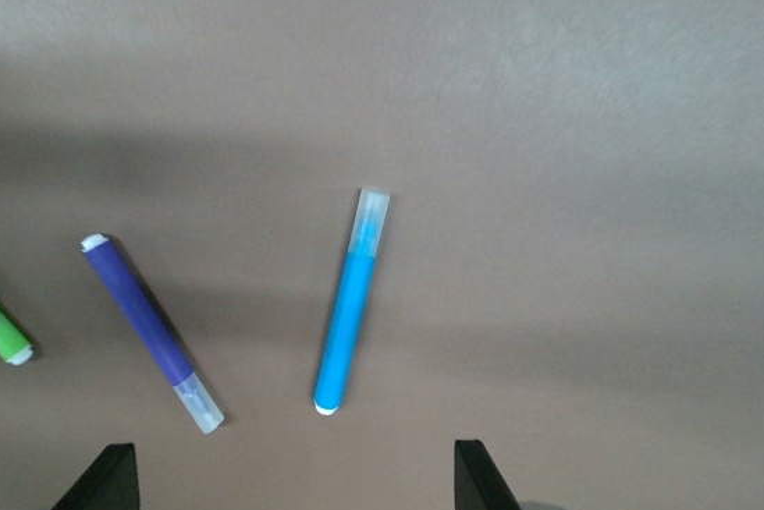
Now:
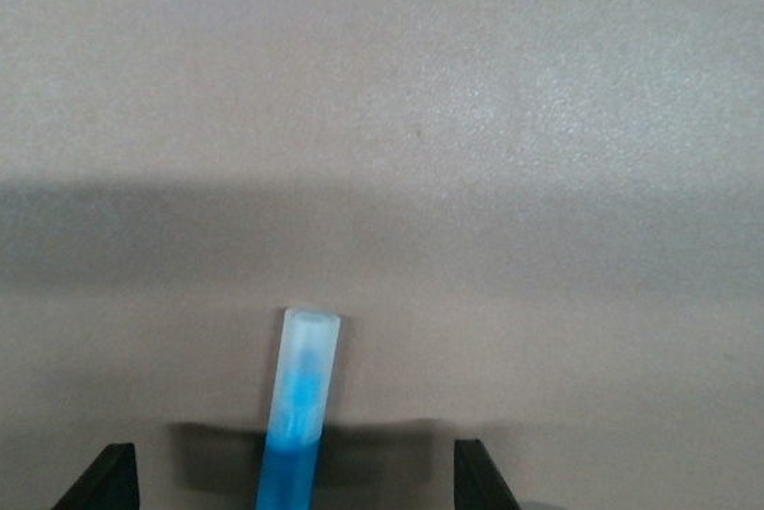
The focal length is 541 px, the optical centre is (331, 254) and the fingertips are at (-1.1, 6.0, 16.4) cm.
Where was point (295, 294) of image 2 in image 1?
[367, 181]
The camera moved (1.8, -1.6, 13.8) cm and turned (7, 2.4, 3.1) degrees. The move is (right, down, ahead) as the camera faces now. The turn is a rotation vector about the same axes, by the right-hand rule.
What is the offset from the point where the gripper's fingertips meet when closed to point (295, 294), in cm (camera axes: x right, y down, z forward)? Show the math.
Same point in image 1: (367, 181)
Lens distortion: small
Corrected for the turn = (367, 181) rotated by (-7, -2.4, -3.1) degrees = (342, 246)
Parallax in y = 246 - 294 = -48 px
Pixels from centre = 246 - 254 = -8 px
Depth = (focal length * move down - pixels from centre * move ahead) / parallax = (541 * (-1.6) - (-8) * 13.8) / (-48) = (-865.6 - (-110.4)) / (-48) = -755.2 / (-48) = 15.7 cm
Right of the camera = (x - centre x) * depth / focal length = (295 - 331) * 15.7 / 541 = -1.0 cm
Down from the camera = (y - centre y) * depth / focal length = (294 - 254) * 15.7 / 541 = 1.2 cm
From the fingertips = (right, down, depth) - fingertips = (-1.0, 1.2, 15.7) - (-1.1, 6.0, 16.4) = (0.1, -4.8, -0.7) cm
Would the fingertips close on that exact spot? no
